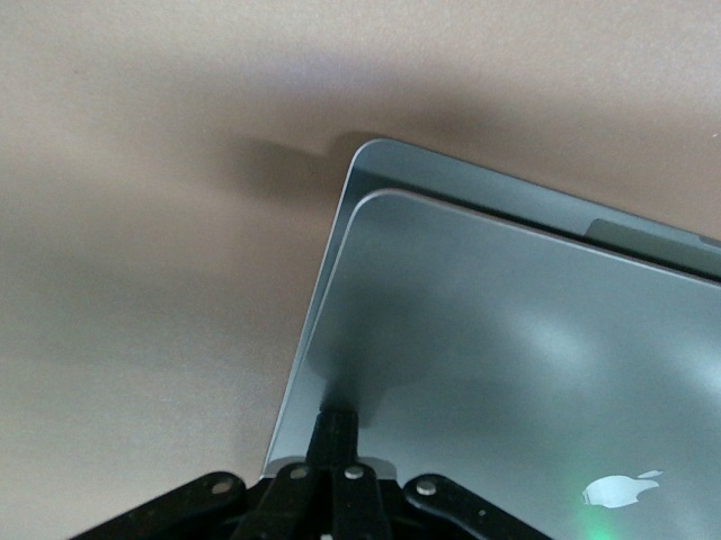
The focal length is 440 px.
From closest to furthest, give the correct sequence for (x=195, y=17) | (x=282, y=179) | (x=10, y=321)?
(x=195, y=17) → (x=282, y=179) → (x=10, y=321)

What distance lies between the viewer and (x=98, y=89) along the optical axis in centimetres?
12.5

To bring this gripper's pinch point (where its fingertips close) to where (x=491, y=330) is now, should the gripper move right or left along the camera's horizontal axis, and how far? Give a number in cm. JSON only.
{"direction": "right", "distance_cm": 5.6}

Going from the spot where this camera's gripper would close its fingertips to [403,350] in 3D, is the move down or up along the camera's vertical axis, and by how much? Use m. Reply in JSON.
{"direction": "up", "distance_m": 0.034}

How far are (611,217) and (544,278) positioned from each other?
3.2cm

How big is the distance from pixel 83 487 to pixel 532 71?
266 mm

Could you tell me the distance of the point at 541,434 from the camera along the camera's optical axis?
183 millimetres

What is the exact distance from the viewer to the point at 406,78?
0.420ft

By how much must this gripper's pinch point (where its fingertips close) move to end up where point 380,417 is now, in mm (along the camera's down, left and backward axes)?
(-4, -17, -14)

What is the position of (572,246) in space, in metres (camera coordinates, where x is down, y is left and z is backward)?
(-0.009, -0.069, -0.143)

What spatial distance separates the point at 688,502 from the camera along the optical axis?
0.676 feet

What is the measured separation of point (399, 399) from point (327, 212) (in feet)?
0.262

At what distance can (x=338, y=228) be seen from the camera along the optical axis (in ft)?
0.479

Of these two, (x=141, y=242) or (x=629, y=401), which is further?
(x=629, y=401)

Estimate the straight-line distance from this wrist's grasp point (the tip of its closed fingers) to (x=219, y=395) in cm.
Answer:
5.8

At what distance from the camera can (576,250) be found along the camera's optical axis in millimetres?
144

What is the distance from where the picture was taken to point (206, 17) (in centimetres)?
11.8

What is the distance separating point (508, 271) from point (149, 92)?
0.125m

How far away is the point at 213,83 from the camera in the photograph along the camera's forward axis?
0.126m

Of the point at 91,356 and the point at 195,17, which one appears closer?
the point at 195,17

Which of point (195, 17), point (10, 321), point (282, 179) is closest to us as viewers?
point (195, 17)

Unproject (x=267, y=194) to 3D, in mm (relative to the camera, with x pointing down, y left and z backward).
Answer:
(-27, 32, -144)

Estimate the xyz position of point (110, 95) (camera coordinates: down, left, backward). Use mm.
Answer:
(-53, 74, -126)

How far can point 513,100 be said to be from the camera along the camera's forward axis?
13.2cm

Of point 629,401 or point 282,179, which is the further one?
point 629,401

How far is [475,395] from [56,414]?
180 mm

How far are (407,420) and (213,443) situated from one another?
9.3 cm
